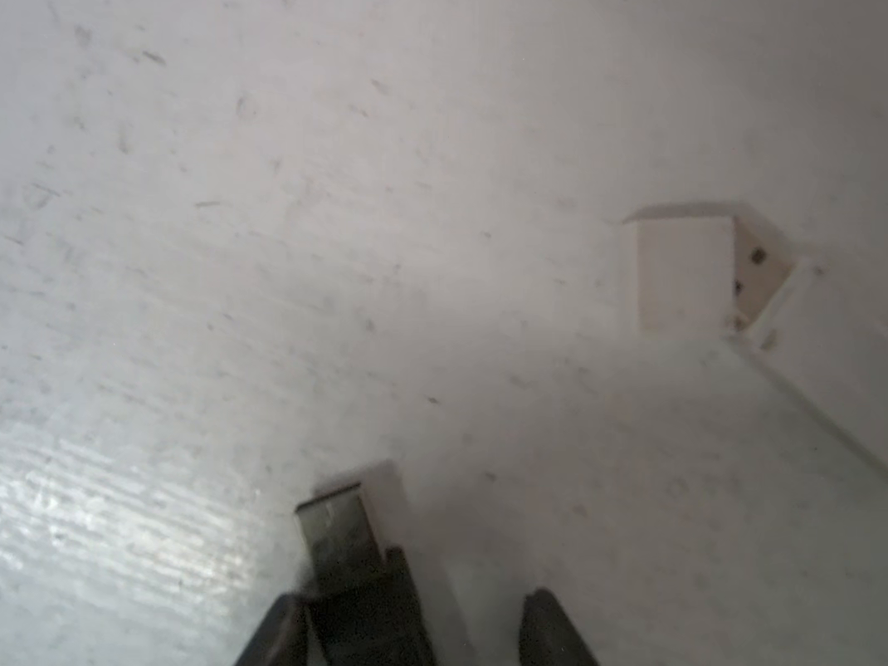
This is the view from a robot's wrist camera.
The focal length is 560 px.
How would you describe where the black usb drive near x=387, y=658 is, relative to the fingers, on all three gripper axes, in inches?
left: 0.2 inches, down: 0.1 inches, back: 0.1 inches
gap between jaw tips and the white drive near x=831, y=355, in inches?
3.1 inches
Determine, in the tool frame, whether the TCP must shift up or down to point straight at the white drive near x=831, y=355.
up
